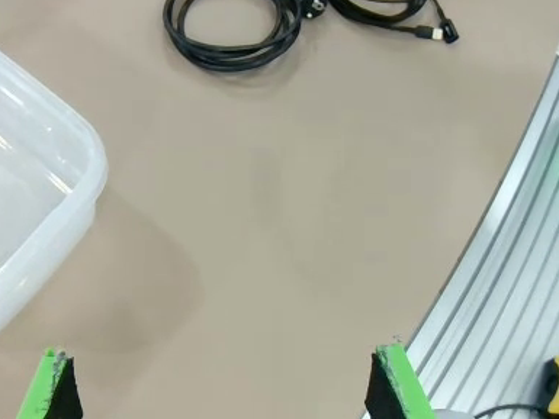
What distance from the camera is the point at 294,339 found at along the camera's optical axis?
1.434 ft

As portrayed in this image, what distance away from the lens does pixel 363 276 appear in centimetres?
47.2

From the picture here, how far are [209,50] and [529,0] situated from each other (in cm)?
51.0

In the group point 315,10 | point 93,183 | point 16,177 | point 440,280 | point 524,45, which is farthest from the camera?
point 524,45

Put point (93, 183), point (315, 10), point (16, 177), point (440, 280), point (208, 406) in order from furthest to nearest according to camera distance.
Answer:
point (315, 10), point (440, 280), point (16, 177), point (208, 406), point (93, 183)

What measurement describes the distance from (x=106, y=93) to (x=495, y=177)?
1.376 ft

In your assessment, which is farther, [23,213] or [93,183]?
[23,213]

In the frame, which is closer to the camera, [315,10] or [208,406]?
[208,406]

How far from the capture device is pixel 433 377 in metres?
0.599

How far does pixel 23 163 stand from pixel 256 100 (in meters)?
0.234

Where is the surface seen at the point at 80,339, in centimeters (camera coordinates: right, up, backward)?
(-16.1, -10.7, -39.9)

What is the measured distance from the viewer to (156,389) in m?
0.398

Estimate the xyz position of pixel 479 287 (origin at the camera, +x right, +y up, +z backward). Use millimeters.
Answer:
(266, -101, -657)

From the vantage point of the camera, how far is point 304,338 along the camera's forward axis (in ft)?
1.443

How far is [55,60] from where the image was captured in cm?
49.5

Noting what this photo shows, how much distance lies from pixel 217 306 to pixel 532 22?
0.601m

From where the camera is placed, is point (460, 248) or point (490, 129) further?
point (490, 129)

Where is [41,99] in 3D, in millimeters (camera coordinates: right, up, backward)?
(-173, 83, -354)

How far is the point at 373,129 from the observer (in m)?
0.536

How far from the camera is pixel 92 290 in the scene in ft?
1.369

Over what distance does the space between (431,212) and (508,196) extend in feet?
0.903

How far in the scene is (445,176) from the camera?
0.534 m

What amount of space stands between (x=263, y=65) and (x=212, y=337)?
284 mm
